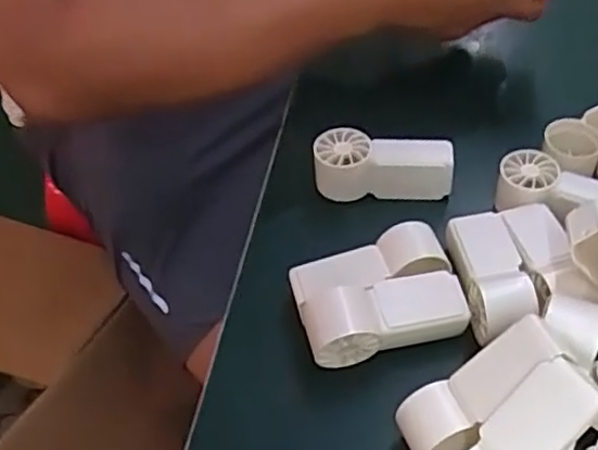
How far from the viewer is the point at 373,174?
47.7 cm

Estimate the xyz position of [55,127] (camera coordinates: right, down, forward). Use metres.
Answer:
(-0.236, -0.091, 0.754)

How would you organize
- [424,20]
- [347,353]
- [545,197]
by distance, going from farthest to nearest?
[424,20] > [545,197] > [347,353]

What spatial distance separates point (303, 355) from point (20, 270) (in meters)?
0.591

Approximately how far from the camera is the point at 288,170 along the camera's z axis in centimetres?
53.7

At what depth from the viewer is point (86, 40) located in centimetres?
56.3

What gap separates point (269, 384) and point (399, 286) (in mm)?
94

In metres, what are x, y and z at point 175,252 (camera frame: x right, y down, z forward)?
(-0.118, 0.030, 0.713)

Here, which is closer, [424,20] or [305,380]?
[305,380]

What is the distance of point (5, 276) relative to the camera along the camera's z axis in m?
0.895

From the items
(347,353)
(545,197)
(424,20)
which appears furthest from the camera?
(424,20)

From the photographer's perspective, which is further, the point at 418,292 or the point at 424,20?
the point at 424,20

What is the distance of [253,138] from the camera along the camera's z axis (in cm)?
69.1

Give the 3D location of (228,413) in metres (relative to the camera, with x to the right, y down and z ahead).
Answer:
(-0.038, 0.106, 0.393)

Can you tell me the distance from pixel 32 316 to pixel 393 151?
577mm

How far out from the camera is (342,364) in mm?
395

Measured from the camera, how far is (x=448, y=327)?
397 millimetres

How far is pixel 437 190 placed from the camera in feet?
1.582

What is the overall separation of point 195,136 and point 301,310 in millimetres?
331

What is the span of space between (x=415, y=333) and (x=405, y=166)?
4.90 inches

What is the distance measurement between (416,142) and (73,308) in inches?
21.64

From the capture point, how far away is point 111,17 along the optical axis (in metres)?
0.549
